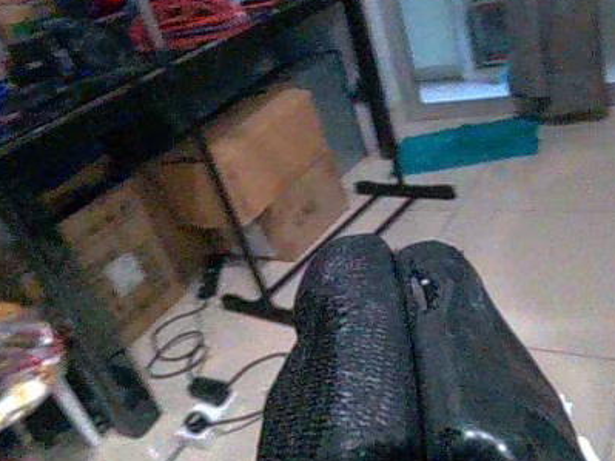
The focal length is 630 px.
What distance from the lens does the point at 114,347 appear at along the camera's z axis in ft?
4.403

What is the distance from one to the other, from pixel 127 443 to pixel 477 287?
142.5 centimetres

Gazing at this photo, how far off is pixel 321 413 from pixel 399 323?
0.016 m

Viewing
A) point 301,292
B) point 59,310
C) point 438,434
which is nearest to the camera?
point 438,434

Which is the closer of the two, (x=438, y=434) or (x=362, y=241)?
(x=438, y=434)

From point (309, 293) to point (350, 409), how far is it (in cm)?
2.2

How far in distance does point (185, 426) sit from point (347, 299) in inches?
50.92

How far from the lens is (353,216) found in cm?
188.5

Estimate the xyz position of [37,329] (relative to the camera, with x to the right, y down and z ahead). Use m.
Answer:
(-0.515, 0.189, 1.242)

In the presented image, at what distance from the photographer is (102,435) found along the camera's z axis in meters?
1.415

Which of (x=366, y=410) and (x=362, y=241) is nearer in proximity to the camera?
(x=366, y=410)

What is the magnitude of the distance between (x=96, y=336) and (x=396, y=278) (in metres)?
1.318

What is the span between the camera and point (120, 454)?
4.433ft

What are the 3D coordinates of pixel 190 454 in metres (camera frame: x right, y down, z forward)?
(-0.233, 0.450, 1.288)

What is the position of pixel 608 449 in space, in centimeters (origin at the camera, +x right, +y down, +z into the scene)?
(49.3, 35.9, 100.1)

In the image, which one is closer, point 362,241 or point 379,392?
point 379,392

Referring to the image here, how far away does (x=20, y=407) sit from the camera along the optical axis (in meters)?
1.176

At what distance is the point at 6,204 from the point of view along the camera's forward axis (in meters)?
1.147

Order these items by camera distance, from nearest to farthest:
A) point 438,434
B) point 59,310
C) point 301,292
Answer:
point 438,434 < point 301,292 < point 59,310

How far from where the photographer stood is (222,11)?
128.8 cm

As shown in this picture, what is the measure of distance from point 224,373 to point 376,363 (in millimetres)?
1450

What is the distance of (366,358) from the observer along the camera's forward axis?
2.54 inches

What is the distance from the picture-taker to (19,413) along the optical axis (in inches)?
46.32
